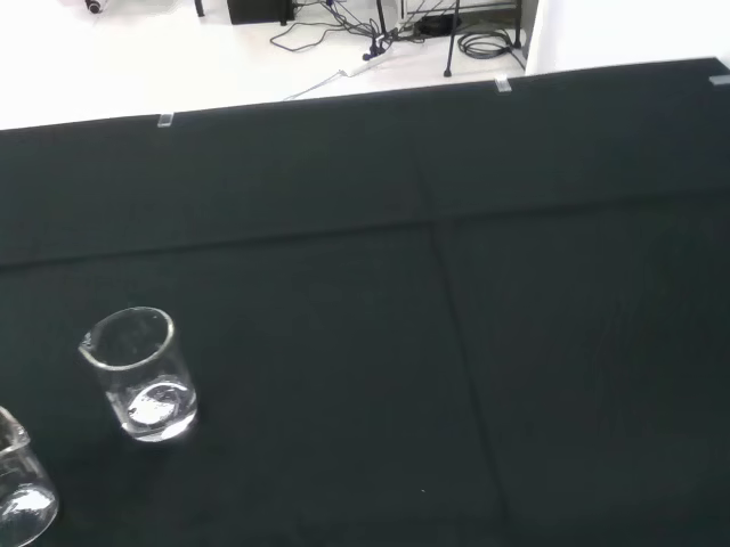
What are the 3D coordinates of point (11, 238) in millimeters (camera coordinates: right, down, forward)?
(-415, -42, 819)

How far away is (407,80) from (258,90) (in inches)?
21.76

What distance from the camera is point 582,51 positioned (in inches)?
65.84

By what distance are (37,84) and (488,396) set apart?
2.655 meters

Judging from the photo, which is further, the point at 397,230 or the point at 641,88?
the point at 641,88

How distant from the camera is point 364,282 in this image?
0.724m

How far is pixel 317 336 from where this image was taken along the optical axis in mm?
668

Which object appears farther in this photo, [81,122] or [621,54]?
[621,54]

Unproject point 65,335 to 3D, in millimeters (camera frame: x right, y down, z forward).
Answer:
(-298, 60, 692)

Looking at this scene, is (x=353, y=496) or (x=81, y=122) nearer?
(x=353, y=496)

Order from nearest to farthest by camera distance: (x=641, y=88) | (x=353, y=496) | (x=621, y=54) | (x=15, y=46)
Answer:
(x=353, y=496) < (x=641, y=88) < (x=621, y=54) < (x=15, y=46)

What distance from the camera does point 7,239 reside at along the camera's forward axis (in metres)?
0.818

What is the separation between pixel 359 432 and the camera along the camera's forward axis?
583mm

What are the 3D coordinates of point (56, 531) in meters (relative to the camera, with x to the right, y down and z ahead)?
(-0.236, 0.195, 0.533)

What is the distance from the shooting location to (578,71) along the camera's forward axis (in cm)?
105.0

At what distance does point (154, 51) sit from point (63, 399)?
254.3 centimetres

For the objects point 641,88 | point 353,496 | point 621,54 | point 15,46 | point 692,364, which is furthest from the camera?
point 15,46

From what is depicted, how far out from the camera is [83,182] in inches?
35.49

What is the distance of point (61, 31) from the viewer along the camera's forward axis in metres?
3.097

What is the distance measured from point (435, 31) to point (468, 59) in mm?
249

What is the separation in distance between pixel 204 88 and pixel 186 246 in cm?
199.0

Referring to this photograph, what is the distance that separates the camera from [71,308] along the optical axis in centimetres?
72.2

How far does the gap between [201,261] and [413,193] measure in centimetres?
26.3
